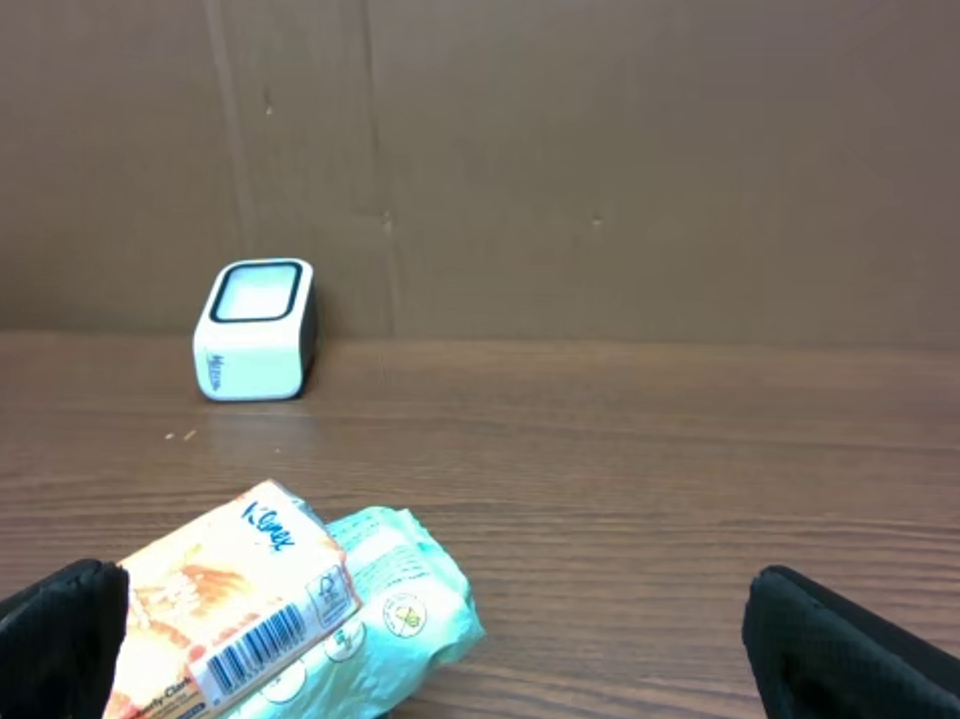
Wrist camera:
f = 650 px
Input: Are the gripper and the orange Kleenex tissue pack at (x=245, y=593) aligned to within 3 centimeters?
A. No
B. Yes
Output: A.
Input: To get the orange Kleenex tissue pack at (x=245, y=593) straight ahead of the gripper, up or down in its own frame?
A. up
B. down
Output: B.
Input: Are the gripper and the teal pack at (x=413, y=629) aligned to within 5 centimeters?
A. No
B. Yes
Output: A.
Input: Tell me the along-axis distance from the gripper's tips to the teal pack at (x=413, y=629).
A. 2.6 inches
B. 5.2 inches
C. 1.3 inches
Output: A.
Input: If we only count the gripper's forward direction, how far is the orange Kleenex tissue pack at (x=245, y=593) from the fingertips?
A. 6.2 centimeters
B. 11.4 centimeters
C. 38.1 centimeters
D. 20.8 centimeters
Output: A.
